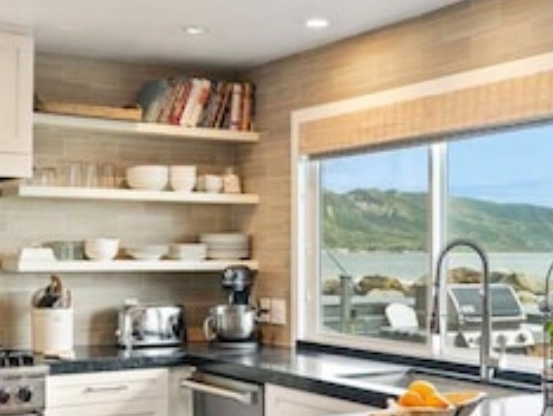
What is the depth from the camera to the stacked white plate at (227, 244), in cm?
497.3
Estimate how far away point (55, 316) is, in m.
4.320
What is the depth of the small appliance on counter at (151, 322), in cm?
474.6
